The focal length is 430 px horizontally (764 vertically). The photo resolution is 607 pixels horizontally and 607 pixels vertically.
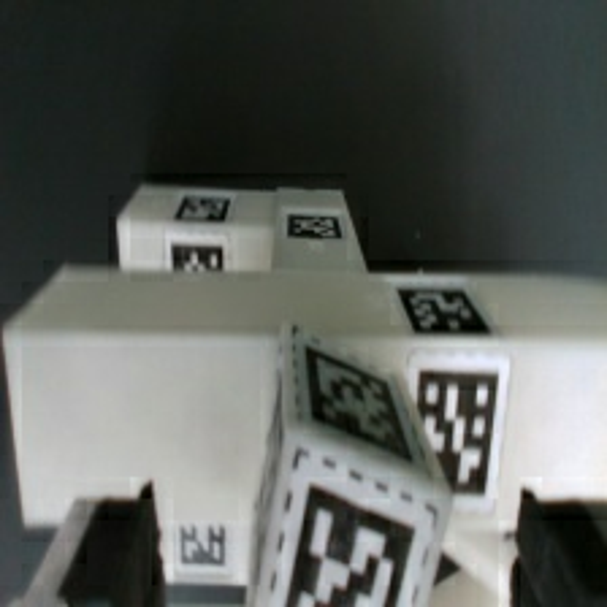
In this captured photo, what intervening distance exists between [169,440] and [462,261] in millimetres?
153

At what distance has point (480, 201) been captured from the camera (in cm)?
20.6

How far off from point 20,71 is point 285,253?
0.131 meters

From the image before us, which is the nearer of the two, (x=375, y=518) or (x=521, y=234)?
(x=375, y=518)

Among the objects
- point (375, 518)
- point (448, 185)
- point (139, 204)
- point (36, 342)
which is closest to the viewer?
point (375, 518)

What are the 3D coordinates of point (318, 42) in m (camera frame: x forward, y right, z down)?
(0.189, 0.005, -0.064)

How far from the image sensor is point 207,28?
0.610 feet

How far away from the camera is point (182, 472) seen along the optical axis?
11.2 centimetres

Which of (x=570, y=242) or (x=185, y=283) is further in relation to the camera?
(x=570, y=242)

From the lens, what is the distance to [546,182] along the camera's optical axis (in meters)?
0.205

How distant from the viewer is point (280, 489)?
74mm

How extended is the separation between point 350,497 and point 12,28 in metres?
0.191

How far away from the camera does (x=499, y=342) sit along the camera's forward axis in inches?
4.28

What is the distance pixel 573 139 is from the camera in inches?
7.97

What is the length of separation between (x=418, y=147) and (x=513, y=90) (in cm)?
4.5

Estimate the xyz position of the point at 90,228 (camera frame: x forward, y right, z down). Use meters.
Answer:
(0.199, -0.100, -0.018)

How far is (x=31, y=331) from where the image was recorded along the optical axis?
0.105m

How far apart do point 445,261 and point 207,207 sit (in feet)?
0.375

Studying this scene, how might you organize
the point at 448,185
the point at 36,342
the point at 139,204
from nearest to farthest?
the point at 36,342
the point at 139,204
the point at 448,185

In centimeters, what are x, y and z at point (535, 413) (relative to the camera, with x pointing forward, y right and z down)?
(11.2, 5.9, 1.7)

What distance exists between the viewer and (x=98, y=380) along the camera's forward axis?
107 millimetres

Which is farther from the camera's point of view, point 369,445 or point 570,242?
point 570,242

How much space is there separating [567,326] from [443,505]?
0.204ft
